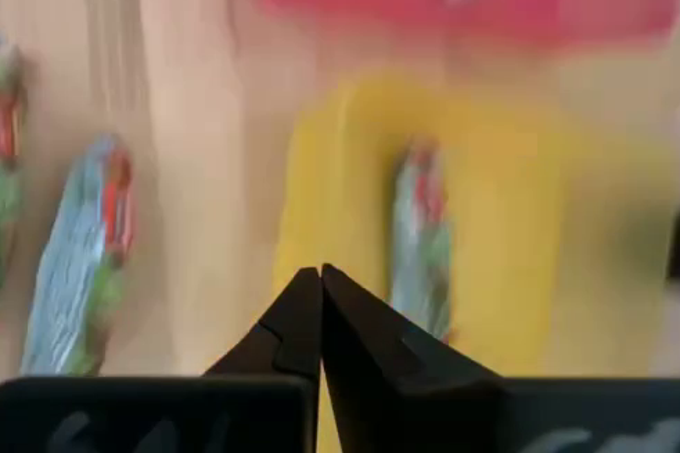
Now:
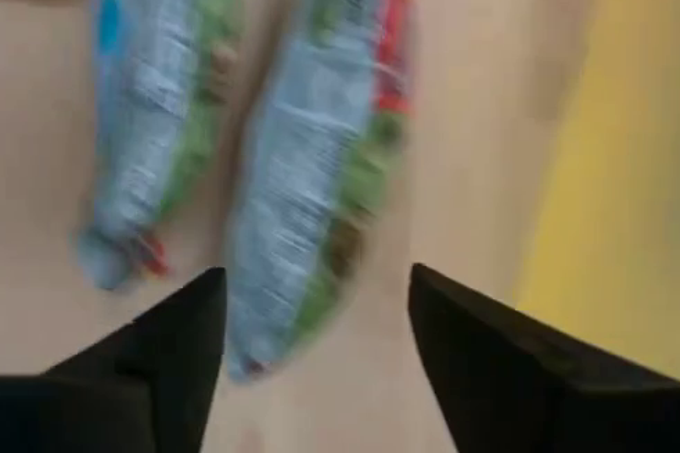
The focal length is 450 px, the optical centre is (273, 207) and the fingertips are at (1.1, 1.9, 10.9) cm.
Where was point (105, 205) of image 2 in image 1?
out of view
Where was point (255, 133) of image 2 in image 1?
[41, 263]
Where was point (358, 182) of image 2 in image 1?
[100, 294]
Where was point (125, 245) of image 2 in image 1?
out of view
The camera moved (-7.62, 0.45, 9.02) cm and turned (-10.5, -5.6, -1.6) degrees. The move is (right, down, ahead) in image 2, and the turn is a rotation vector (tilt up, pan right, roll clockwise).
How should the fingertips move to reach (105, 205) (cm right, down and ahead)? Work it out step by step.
Same point in image 1: out of view, so can't triangulate
Depth by eye ≈ 9.2 cm
Right of the camera = (x − centre x) × depth ÷ focal length = (105 − 273) × 9.2 ÷ 450 = -3.4 cm
Down from the camera = (y − centre y) × depth ÷ focal length = (205 − 207) × 9.2 ÷ 450 = 0.0 cm
From the fingertips = (right, down, depth) − fingertips = (-3.4, 0.0, 9.2) − (1.1, 1.9, 10.9) = (-4.5, -1.9, -1.7) cm
Between the fingers? no
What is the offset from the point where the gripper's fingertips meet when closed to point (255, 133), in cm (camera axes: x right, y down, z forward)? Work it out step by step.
Same point in image 1: (41, 263)
Lens distortion: small
Corrected for the turn = (41, 263) rotated by (10.5, 5.6, 1.6) degrees = (95, 174)
Parallax in x = 95 − 255 = -160 px
Pixels from centre = 95 − 273 = -178 px
Depth = (focal length × move right − pixels from centre × move ahead) ÷ parallax = (450 × (-7.62) − (-178) × 9.02) ÷ (-160) = (-3429 − (-1605.56)) ÷ (-160) = -1823.44 ÷ (-160) = 11.4 cm
Right of the camera = (x − centre x) × depth ÷ focal length = (255 − 273) × 11.4 ÷ 450 = -0.5 cm
Down from the camera = (y − centre y) × depth ÷ focal length = (133 − 207) × 11.4 ÷ 450 = -1.9 cm
From the fingertips = (right, down, depth) − fingertips = (-0.5, -1.9, 11.4) − (1.1, 1.9, 10.9) = (-1.6, -3.8, 0.5) cm
Between the fingers? no
